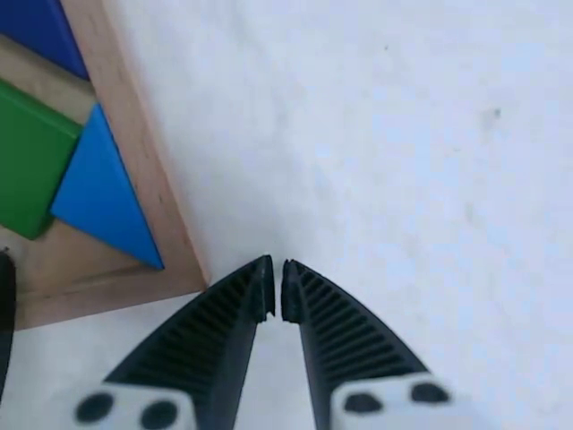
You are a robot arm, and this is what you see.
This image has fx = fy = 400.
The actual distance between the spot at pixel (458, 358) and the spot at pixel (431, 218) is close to 2.2 inches.
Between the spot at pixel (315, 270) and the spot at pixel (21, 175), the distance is 3.5 inches.
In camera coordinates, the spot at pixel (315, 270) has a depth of 5.1 inches.
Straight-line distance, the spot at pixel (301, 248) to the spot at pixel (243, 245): 0.7 inches.
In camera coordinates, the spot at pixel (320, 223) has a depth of 4.9 inches.
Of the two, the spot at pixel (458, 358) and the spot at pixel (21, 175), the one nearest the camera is the spot at pixel (21, 175).
